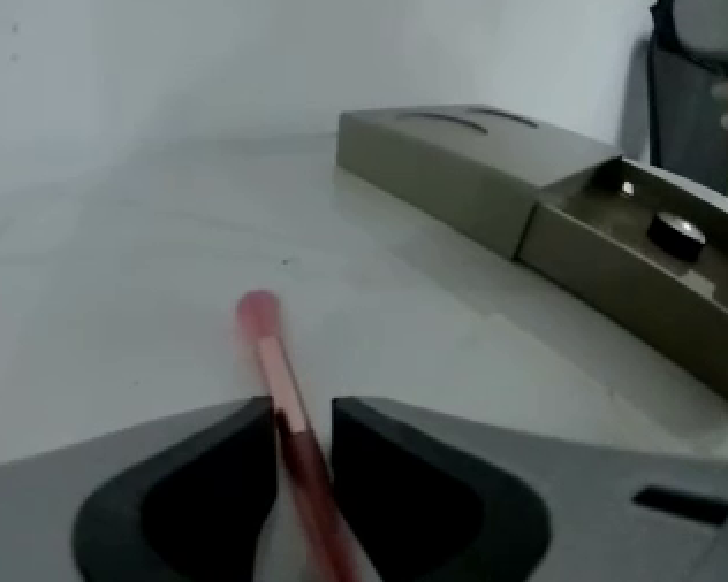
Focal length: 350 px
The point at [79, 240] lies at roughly 0.172 m from the camera.
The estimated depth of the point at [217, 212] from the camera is 0.211 m.
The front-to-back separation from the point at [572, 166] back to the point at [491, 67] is 0.192 m.
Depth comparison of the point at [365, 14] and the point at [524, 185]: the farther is the point at [365, 14].
